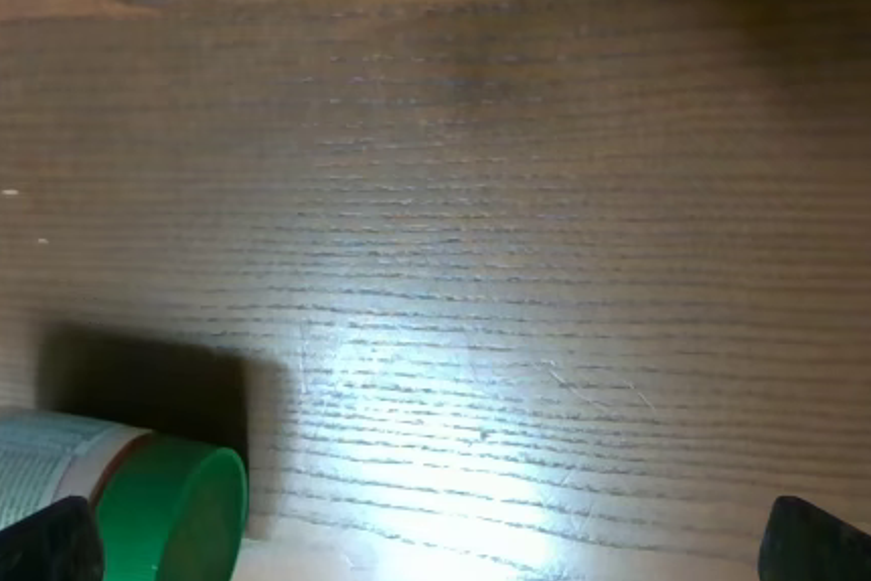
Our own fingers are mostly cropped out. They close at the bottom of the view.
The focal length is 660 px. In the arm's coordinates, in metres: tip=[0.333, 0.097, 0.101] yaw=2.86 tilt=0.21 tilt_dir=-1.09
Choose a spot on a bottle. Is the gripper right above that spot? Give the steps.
Bottle: at (19, 458)
Where the gripper would land: (477, 331)
Offset right in the image ≈ -0.127 m
Offset up in the image ≈ -0.030 m
Image right, in the arm's axes = (cos(yaw), sin(yaw)) = (cos(2.86), sin(2.86)) = (-0.961, 0.278)
Image up, in the arm's axes = (-sin(yaw), cos(yaw)) = (-0.278, -0.961)
Move = offset right × image right + offset up × image up = -0.127 × (-0.961, 0.278) + (-0.030) × (-0.278, -0.961) = (0.130, -0.006) m
New position = tip + move = (0.333, 0.097) + (0.130, -0.006) = (0.463, 0.091) m
Distance to move = √(0.130² + (-0.006)²) = 0.130 m
Lined up (within 0.02 m)? 0.130 ≥ 0.02, so no
